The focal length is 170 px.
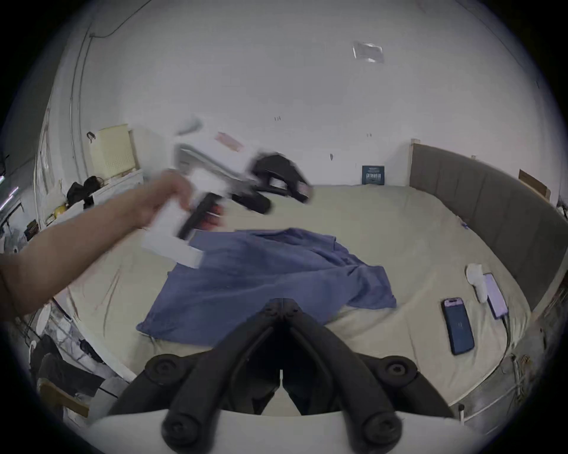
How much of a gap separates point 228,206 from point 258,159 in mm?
743

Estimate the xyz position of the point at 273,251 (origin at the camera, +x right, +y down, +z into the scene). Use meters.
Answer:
(-0.029, 0.068, 0.463)

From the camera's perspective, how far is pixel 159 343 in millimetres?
252

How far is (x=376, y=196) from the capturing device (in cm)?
82.3

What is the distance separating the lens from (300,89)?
0.84 m

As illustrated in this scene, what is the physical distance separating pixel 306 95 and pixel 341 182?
64.7 cm

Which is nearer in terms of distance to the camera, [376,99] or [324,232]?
[324,232]

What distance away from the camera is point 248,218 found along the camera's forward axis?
0.74 m

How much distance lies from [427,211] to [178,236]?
2.909 feet

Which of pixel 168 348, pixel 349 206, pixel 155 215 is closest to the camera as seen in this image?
pixel 155 215

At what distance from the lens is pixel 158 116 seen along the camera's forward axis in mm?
941

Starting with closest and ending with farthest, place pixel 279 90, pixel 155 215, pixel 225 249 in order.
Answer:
pixel 155 215
pixel 225 249
pixel 279 90

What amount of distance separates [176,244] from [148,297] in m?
0.37

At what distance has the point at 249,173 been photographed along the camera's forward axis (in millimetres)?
208

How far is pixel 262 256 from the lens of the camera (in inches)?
18.10

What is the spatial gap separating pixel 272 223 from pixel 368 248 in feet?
1.23

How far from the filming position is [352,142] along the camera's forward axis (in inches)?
38.60

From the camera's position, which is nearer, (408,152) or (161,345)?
(161,345)

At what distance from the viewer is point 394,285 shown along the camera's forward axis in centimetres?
34.5

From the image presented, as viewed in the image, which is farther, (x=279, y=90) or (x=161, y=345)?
(x=279, y=90)

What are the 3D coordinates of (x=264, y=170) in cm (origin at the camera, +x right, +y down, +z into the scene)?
(-2.6, -7.4, 20.9)

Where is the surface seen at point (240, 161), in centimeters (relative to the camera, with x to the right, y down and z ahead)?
(-5.6, -8.5, 20.1)

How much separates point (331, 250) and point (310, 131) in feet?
2.84
